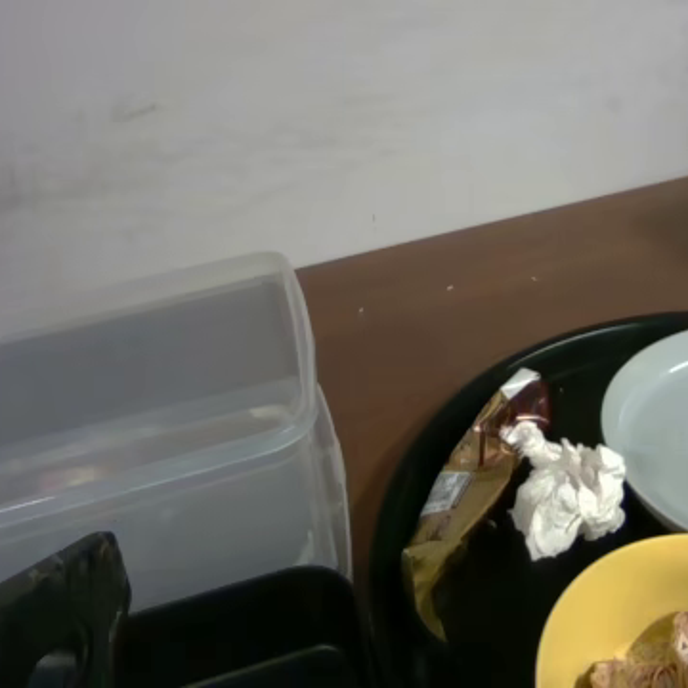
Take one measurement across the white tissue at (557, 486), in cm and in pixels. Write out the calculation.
Physical size ≈ 4.7 cm
Edge pixels: (518, 491), (623, 480)
Size in pixels = √((623 − 518)² + (491 − 480)²) = 106 px
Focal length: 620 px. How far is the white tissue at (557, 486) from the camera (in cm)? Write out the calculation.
Depth = focal length × physical size / size in pixels = 620 × 4.7 / 106 = 27.5 cm
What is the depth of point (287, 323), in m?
0.379
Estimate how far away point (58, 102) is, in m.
0.489
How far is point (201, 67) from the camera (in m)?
0.507
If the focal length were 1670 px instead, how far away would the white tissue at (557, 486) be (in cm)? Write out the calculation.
Depth = focal length × physical size / size in pixels = 1670 × 4.7 / 106 = 74.0 cm
